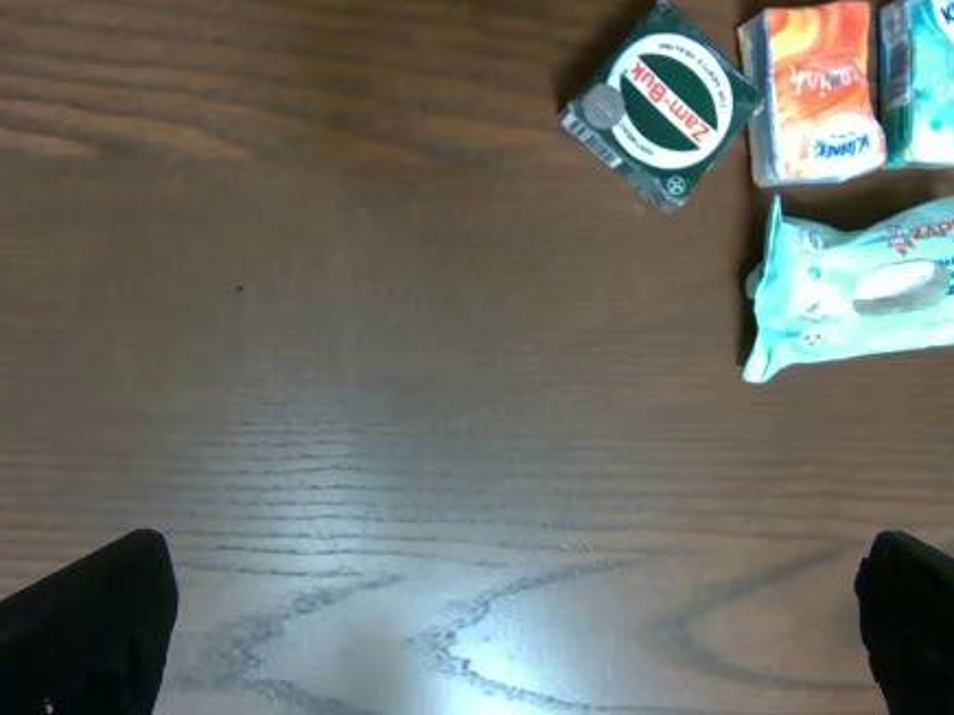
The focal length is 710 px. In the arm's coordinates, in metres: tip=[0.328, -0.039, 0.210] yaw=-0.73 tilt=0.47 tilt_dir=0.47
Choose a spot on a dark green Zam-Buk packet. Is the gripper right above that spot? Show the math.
Dark green Zam-Buk packet: at (664, 106)
Going straight down, the gripper lands at: (419, 386)
Gap right in the picture ≈ 0.099 m
Gap up in the picture ≈ 0.120 m
Picture right, in the arm's axes = (cos(yaw), sin(yaw)) = (cos(-0.73), sin(-0.73)) = (0.745, -0.667)
Picture up, in the arm's axes = (-sin(yaw), cos(yaw)) = (0.667, 0.745)
Move = gap right · picture right + gap up · picture up = 0.099 · (0.745, -0.667) + 0.120 · (0.667, 0.745) = (0.154, 0.023) m
New position = tip + move = (0.328, -0.039) + (0.154, 0.023) = (0.482, -0.016) m
Length of the move = √(0.154² + 0.023²) = 0.156 m
Lined up (within 0.02 m)? 0.156 ≥ 0.02, so no
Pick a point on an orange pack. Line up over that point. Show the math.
Orange pack: at (804, 44)
Going straight down, the gripper lands at: (419, 386)
Gap right in the picture ≈ 0.159 m
Gap up in the picture ≈ 0.148 m
Picture right, in the arm's axes = (cos(yaw), sin(yaw)) = (cos(-0.73), sin(-0.73)) = (0.745, -0.667)
Picture up, in the arm's axes = (-sin(yaw), cos(yaw)) = (0.667, 0.745)
Move = gap right · picture right + gap up · picture up = 0.159 · (0.745, -0.667) + 0.148 · (0.667, 0.745) = (0.217, 0.004) m
New position = tip + move = (0.328, -0.039) + (0.217, 0.004) = (0.545, -0.035) m
Length of the move = √(0.217² + 0.004²) = 0.217 m
Lined up before moving (within 0.02 m)? 0.217 ≥ 0.02, so no
